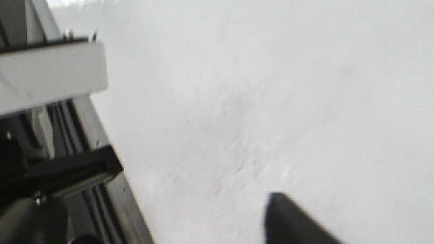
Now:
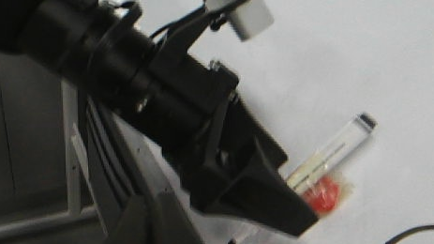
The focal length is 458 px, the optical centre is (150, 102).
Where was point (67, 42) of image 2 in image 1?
moved
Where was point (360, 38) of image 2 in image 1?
[340, 25]
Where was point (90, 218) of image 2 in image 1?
hidden
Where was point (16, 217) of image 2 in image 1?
out of view
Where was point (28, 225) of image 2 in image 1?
out of view
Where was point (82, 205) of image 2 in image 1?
hidden
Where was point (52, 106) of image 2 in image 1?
hidden
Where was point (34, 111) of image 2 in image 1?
out of view
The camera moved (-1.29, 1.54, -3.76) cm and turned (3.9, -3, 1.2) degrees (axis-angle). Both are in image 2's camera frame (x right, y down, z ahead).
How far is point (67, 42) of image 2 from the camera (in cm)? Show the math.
Same point in image 1: it moved, so can't triangulate
Depth ≈ 26.8 cm
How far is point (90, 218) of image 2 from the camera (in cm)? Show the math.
Same point in image 1: hidden, so can't triangulate
Depth ≈ 144.1 cm
